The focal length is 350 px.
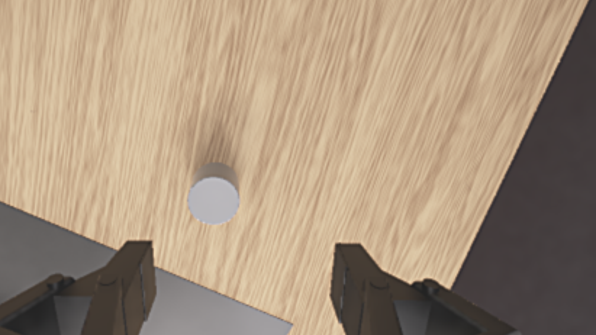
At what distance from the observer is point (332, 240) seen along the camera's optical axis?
267 mm

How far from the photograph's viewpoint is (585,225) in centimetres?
40.1

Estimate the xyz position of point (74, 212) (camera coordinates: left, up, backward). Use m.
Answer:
(0.157, -0.032, -0.222)

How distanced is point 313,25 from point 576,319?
1.276 ft

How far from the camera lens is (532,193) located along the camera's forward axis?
0.46 m

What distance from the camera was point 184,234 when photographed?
0.796 ft

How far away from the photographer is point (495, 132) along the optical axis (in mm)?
263

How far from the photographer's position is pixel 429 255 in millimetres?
287

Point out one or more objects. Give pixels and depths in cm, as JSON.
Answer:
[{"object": "cylinder", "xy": [213, 193], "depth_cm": 20.6}]

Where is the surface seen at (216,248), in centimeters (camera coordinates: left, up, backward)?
(6.2, -6.0, -25.1)

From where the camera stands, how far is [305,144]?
239 mm

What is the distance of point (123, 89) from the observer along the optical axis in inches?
8.00
